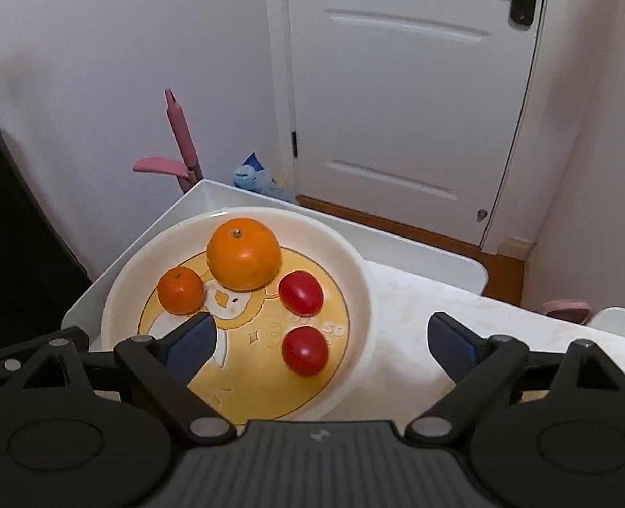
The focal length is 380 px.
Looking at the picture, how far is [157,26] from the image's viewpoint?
70.9cm

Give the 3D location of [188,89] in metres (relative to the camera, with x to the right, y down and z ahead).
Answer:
(-0.330, -0.429, 0.892)

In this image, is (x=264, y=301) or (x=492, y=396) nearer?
(x=492, y=396)

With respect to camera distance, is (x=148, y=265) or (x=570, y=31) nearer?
(x=148, y=265)

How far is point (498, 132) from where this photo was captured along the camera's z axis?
3.297 feet

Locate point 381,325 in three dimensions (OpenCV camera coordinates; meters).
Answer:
(0.053, 0.055, 0.286)

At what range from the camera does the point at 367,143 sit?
126.5 centimetres

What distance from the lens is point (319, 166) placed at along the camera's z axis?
1.434m

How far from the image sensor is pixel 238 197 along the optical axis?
344 millimetres

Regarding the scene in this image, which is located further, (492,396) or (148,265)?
(148,265)

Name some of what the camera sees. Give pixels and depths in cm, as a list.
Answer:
- pale patterned cloth (421,302): 29.6 cm
- duck plate (357,271): 28.3 cm
- white door (411,83): 103.3 cm
- white table (436,254): 28.7 cm

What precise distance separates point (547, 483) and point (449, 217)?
137.6 centimetres

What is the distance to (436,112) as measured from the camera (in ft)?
3.487

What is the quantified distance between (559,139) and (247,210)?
1.033 m

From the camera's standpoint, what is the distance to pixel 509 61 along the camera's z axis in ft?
2.760

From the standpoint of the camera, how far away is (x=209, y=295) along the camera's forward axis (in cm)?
30.1

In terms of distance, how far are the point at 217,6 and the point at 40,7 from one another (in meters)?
0.532

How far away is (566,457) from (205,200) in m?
0.355
